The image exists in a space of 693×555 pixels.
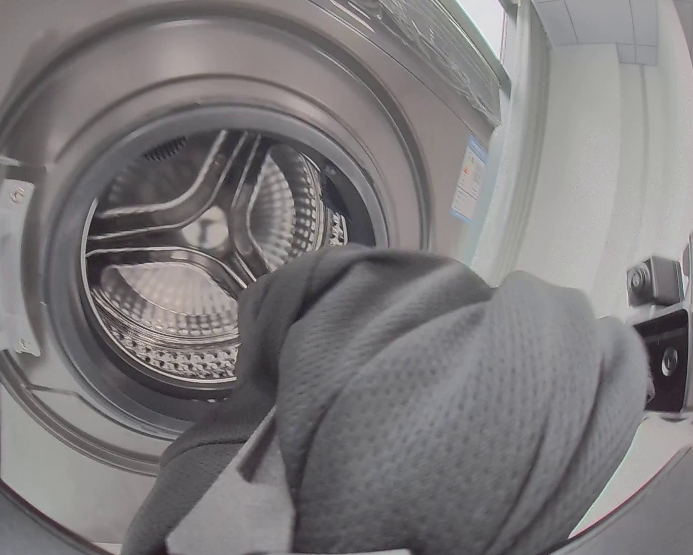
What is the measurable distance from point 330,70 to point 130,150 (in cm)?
16.4

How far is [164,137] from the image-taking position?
0.129 meters

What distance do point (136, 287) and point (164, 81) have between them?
0.388 metres

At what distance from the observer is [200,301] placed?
0.457 m

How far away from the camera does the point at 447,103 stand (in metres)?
0.251

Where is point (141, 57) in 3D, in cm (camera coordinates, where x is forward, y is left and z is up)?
(10.1, 12.8, 13.6)

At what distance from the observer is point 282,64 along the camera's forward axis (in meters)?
0.155

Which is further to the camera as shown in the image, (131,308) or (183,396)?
(131,308)

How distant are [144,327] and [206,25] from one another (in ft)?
1.504

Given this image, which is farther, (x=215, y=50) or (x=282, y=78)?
(x=282, y=78)

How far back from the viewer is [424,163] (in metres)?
0.265

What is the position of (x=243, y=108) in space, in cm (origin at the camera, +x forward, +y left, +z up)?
(14.9, 7.0, 11.6)

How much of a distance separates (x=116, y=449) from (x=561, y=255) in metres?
2.582

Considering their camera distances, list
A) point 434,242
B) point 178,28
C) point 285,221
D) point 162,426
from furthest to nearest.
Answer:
point 285,221 > point 434,242 > point 162,426 > point 178,28

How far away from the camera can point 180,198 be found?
1.215 ft

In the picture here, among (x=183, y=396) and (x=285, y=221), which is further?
(x=285, y=221)

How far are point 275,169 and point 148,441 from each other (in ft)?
1.561

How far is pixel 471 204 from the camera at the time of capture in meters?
0.345

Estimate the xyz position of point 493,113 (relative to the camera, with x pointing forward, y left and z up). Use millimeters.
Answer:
(300, -213, 222)

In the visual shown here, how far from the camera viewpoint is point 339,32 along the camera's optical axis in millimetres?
158

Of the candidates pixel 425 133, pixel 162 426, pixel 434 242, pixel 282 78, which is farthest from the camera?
pixel 434 242

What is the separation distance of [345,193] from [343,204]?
0.021 metres

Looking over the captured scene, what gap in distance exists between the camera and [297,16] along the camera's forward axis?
0.449ft
